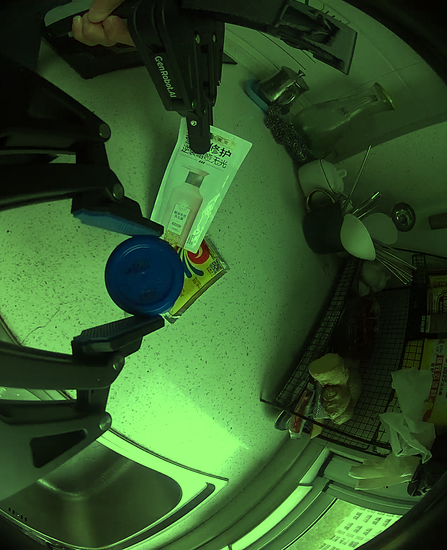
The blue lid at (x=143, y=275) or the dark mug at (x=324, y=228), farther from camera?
the dark mug
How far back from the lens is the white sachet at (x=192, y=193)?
~17.7 cm
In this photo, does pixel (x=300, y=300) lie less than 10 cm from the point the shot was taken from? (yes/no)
no
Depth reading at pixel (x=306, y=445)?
~25.8 cm
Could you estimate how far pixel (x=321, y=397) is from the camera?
~24.3 cm
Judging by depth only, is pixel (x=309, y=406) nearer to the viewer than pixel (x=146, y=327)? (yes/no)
no
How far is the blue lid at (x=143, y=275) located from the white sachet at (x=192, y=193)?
~10.7 cm
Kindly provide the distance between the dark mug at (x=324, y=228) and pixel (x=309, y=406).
~28.3 cm
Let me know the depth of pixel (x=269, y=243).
~29.8 cm
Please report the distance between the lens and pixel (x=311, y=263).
~34.8 cm
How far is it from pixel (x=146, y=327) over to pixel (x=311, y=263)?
~33.3 cm
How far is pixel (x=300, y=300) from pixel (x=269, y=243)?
~11.1 cm
